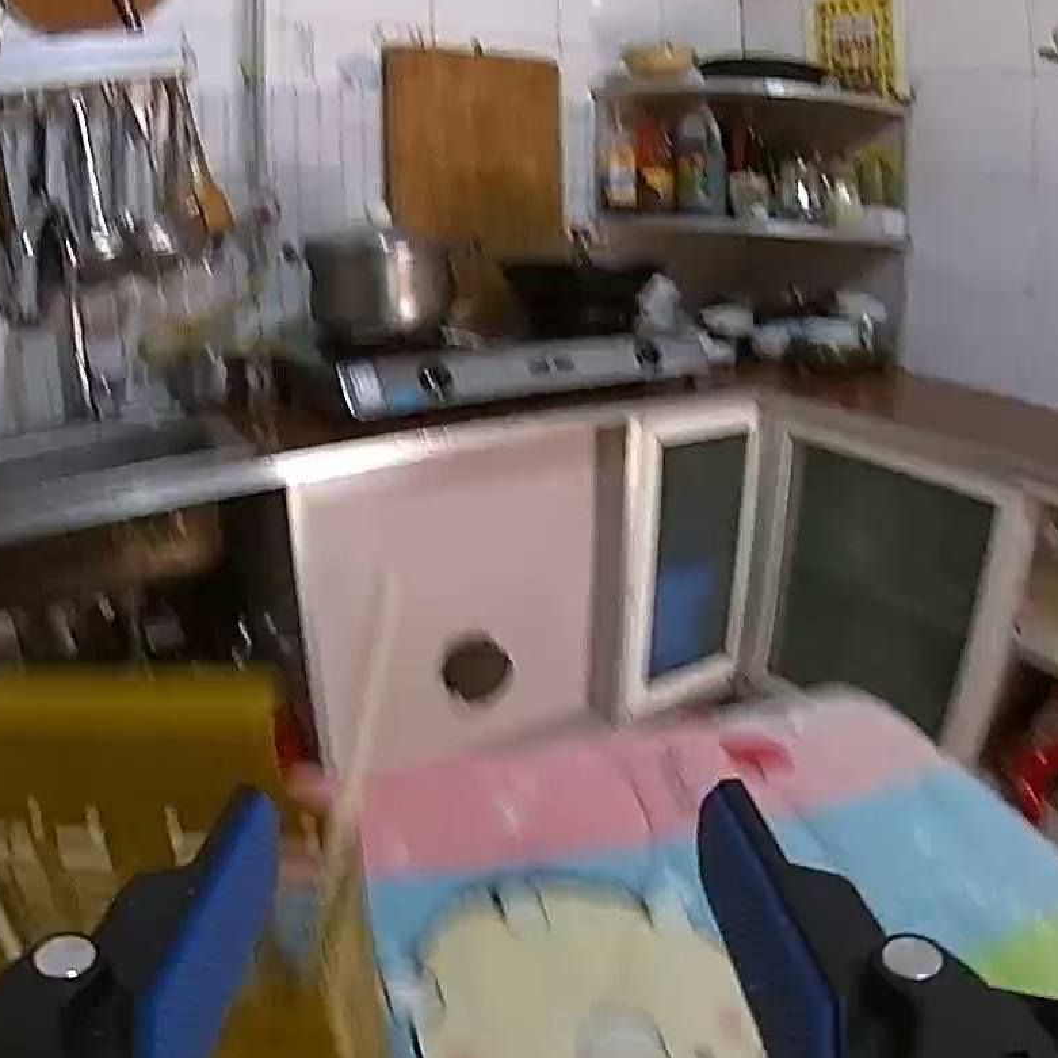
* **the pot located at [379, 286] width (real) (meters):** 0.2
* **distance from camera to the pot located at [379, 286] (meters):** 1.2
